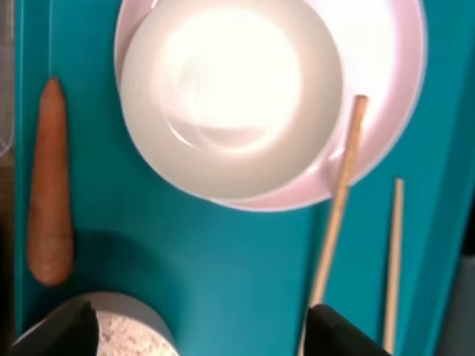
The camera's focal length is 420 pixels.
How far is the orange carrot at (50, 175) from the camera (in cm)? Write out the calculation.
Real size ≈ 12.8 cm
Edge pixels: (50, 80), (50, 285)
Size in the image = 285 - 80 = 205 px
Depth = focal length * real size / size in the image = 420 * 12.8 / 205 = 26.2 cm
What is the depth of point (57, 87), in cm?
25.5
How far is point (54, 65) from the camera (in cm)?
26.0
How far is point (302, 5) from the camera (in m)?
0.254
